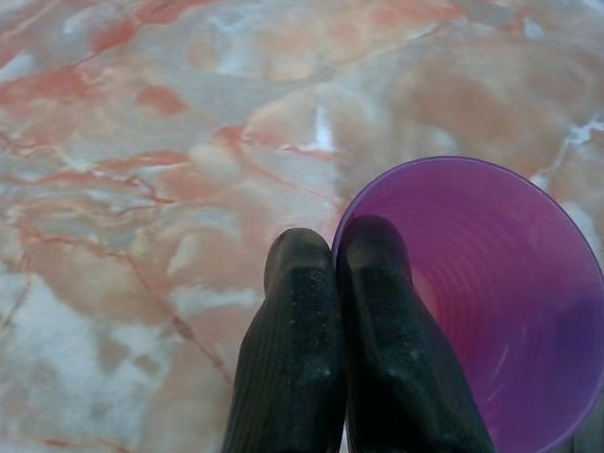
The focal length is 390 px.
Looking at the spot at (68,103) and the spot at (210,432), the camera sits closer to the spot at (210,432).
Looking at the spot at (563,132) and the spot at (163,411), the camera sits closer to the spot at (163,411).
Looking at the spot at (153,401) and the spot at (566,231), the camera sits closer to the spot at (566,231).
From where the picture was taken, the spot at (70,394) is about 16 centimeters away.
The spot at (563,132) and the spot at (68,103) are 31 centimeters apart.
